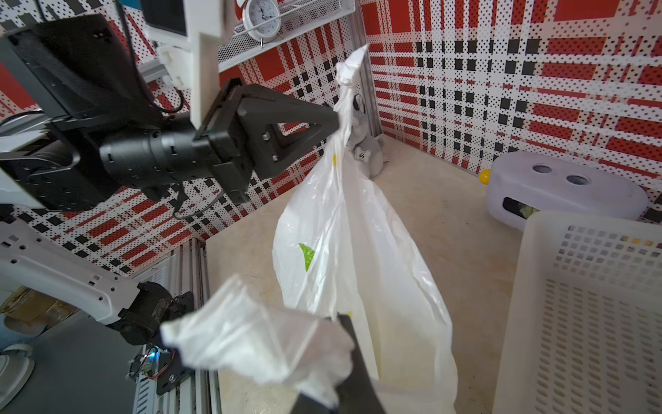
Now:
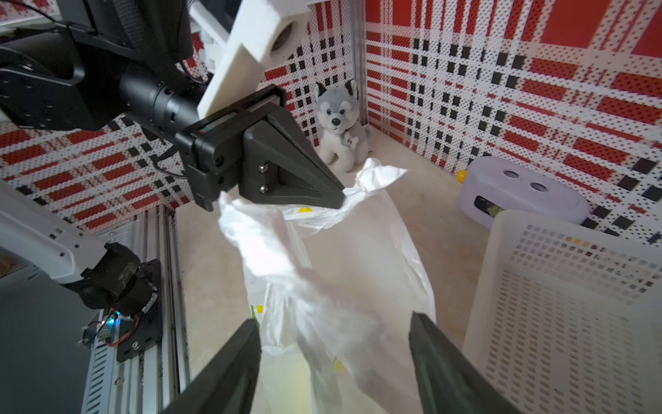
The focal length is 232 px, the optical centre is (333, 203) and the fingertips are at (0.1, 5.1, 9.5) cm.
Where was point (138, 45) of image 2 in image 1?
[107, 107]
